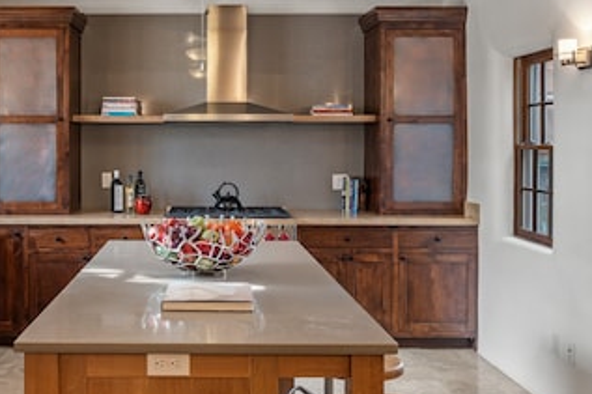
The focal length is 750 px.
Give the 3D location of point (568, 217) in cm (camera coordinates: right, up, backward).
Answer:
(142, -10, -414)

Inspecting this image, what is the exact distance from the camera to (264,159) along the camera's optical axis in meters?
5.99

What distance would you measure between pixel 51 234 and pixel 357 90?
266 cm

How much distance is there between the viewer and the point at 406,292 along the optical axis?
5.45 metres

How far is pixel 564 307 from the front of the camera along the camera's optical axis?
13.8 ft

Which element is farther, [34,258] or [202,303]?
[34,258]

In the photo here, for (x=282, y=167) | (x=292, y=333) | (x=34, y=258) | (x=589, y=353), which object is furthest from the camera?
(x=282, y=167)

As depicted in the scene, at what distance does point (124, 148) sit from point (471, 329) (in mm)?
2931

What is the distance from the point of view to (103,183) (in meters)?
5.82

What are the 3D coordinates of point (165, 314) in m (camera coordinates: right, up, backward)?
(-0.41, -0.36, -2.30)

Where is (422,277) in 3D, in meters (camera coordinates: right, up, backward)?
(0.88, -0.56, -5.47)

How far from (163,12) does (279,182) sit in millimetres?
1644

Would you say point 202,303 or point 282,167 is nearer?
point 202,303

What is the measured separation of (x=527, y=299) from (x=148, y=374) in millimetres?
3185

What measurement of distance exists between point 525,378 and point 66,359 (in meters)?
3.42

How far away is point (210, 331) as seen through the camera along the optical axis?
2.13m

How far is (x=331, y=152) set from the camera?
19.9ft

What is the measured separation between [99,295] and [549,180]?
306cm

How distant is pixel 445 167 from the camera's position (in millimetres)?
5647

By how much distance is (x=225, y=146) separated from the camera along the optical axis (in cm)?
594

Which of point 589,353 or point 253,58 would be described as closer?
point 589,353

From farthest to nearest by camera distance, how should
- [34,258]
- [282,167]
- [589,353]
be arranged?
[282,167], [34,258], [589,353]

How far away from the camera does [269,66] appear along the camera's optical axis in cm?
595
